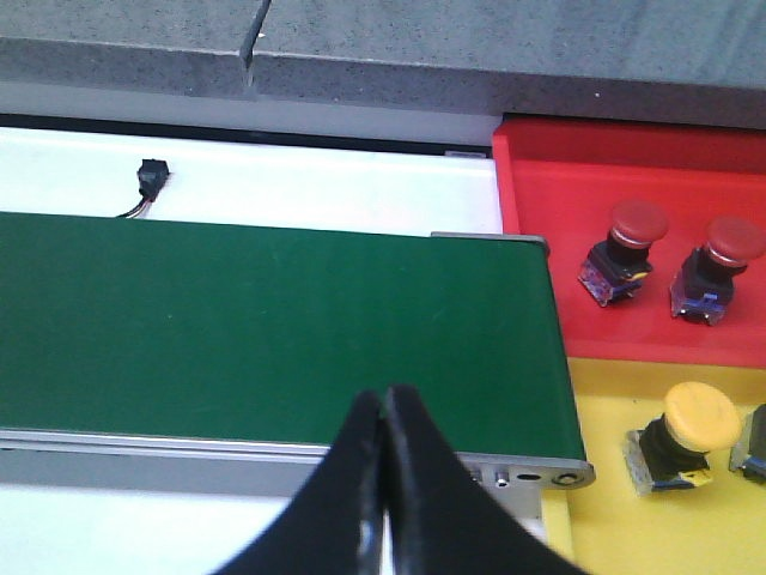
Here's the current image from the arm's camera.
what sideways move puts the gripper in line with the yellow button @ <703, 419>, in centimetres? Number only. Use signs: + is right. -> +16.0
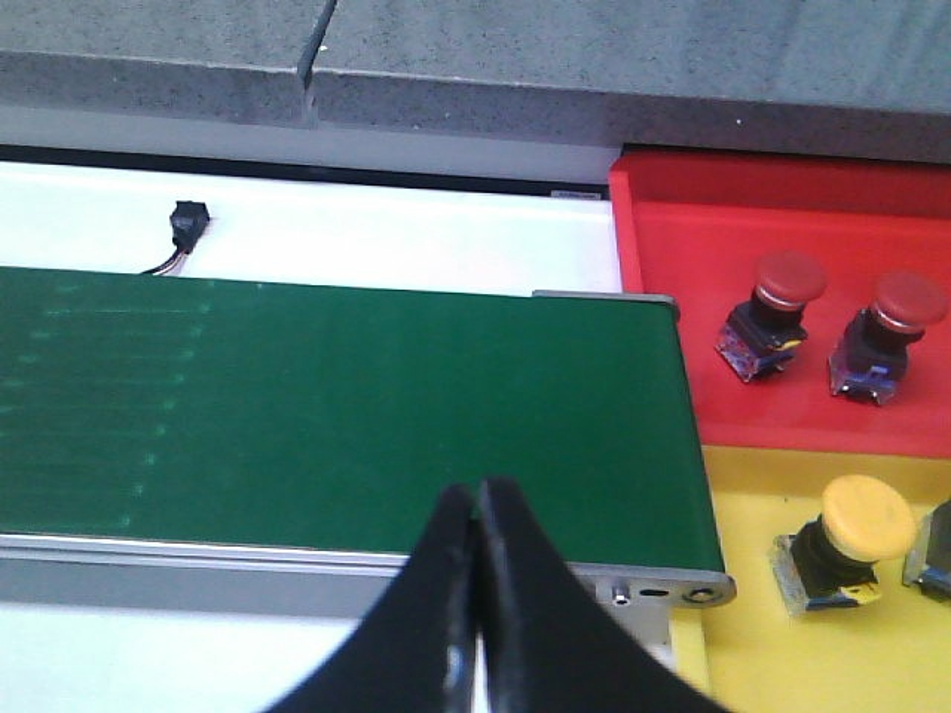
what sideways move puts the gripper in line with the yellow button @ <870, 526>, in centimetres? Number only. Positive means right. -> +15.9
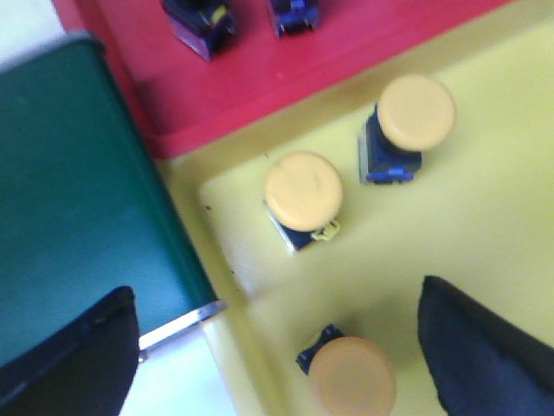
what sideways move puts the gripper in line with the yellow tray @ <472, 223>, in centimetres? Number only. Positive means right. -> +12.3
